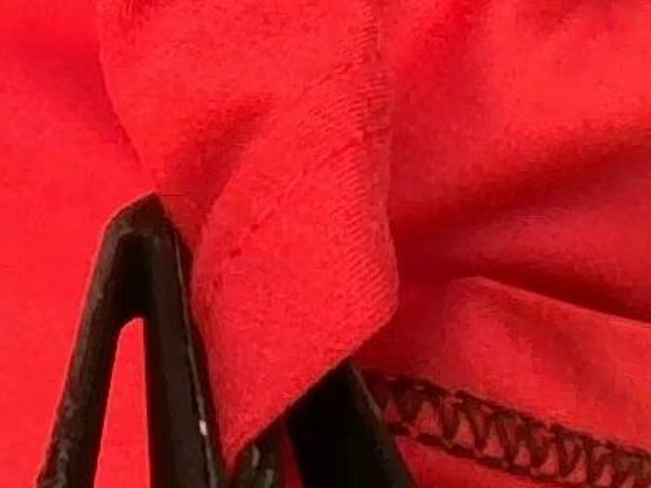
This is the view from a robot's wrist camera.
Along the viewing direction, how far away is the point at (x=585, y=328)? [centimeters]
~14.8 centimeters
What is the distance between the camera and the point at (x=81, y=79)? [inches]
~6.9 inches
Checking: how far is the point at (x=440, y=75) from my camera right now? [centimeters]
~14.7 centimeters
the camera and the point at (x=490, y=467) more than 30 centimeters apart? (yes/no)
no
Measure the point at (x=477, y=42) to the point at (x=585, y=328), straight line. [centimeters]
~4.0 centimeters
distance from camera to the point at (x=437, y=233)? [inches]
~5.8 inches
